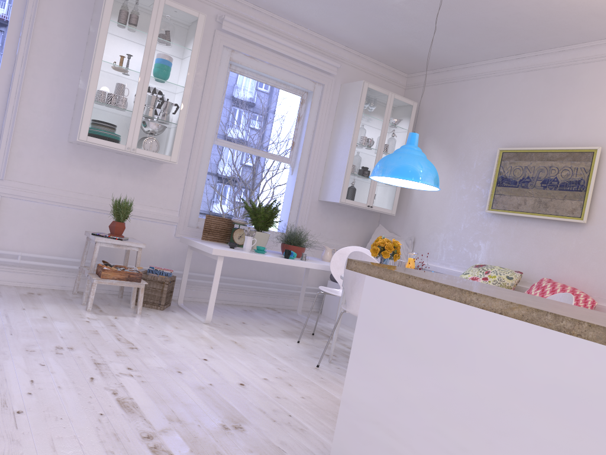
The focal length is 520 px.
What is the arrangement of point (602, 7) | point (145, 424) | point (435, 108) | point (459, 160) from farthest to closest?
point (435, 108) → point (459, 160) → point (602, 7) → point (145, 424)

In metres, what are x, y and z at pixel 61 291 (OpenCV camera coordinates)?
(-2.02, 0.53, 4.38)

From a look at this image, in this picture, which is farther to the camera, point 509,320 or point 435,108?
point 435,108

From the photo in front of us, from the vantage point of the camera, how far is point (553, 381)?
1400mm

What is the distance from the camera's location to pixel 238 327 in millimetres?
4323

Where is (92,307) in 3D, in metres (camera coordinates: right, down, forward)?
(-1.61, 0.61, 4.02)

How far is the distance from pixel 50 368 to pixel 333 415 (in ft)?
4.73

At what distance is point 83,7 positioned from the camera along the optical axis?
14.2ft

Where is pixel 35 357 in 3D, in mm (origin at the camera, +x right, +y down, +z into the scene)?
(-1383, 671, 2711)

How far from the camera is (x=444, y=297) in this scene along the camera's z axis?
174cm

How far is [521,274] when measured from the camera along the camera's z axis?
457 centimetres

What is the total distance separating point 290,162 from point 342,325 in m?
1.84

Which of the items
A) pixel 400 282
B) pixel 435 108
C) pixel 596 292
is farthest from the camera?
pixel 435 108

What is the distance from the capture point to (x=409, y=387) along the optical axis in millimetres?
1804

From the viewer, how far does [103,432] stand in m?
2.04

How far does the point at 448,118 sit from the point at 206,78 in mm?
2619

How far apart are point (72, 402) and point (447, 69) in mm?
5007

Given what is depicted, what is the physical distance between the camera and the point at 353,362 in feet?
6.75

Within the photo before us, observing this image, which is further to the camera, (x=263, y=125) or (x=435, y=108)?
(x=435, y=108)

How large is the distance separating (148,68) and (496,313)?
3.64 m

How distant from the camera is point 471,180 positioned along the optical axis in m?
5.34

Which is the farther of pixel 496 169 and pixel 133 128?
pixel 496 169

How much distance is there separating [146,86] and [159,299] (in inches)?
69.6
